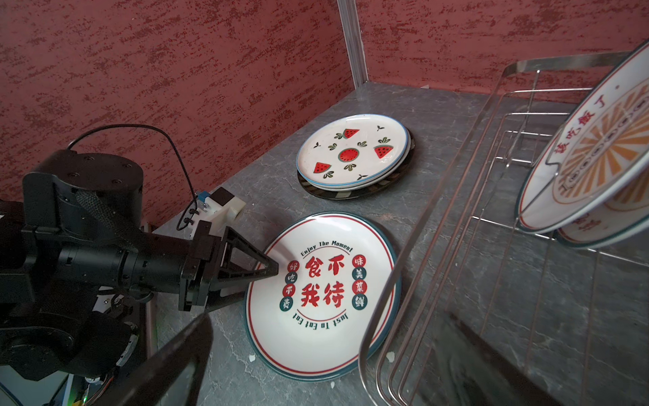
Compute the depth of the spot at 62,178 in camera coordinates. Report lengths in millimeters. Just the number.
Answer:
178
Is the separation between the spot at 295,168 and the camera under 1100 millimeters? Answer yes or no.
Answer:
yes
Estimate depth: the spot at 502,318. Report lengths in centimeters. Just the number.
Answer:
21.7
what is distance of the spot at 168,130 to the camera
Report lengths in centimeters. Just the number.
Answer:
51.9
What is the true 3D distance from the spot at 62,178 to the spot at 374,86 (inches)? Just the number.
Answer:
26.8
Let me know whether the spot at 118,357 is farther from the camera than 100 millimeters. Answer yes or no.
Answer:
yes
